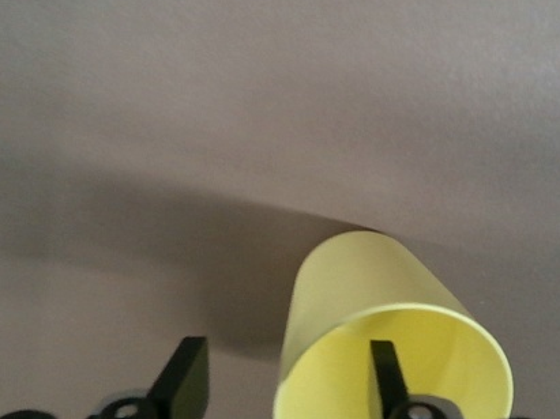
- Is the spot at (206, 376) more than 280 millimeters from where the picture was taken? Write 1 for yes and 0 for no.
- 0
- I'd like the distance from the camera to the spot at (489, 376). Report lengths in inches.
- 6.3 inches
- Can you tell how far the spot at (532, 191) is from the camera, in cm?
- 22.3 centimeters
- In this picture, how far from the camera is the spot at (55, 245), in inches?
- 9.0 inches
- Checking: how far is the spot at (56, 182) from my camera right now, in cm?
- 22.0 centimeters
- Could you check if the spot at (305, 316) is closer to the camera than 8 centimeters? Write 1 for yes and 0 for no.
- 0
